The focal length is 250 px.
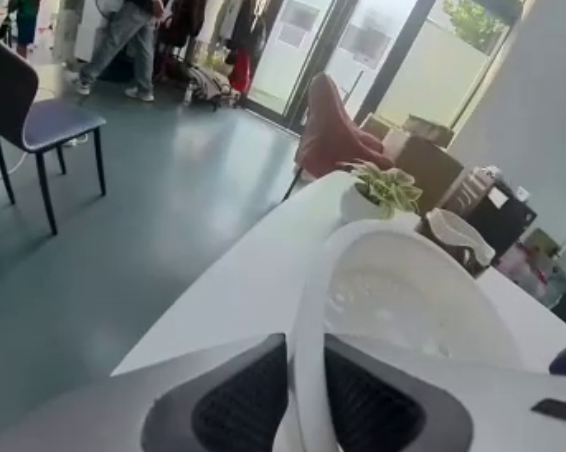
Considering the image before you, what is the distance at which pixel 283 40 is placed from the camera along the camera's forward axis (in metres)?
2.534

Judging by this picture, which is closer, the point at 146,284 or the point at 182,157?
the point at 146,284

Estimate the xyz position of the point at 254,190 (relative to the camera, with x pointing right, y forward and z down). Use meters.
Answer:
(-0.202, 1.758, -0.253)

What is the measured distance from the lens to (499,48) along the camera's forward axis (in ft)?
5.754

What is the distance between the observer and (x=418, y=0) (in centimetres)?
185.4

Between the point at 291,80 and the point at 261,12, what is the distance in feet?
2.978

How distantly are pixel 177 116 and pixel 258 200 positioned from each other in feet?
4.381

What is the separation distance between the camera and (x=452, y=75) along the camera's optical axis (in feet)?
6.970

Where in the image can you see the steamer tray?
[405, 301]

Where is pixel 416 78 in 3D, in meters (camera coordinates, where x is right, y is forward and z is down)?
(1.479, 2.282, -1.648)

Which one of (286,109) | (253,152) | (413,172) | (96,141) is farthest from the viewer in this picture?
(286,109)

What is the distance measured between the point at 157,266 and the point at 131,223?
298 mm

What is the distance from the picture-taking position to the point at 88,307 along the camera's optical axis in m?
0.784

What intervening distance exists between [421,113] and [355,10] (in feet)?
4.565

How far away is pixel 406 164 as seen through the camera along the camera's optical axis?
1.588 meters

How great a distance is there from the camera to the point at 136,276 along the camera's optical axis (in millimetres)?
966

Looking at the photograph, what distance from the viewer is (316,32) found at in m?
2.374

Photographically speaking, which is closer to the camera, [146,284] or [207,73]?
[146,284]
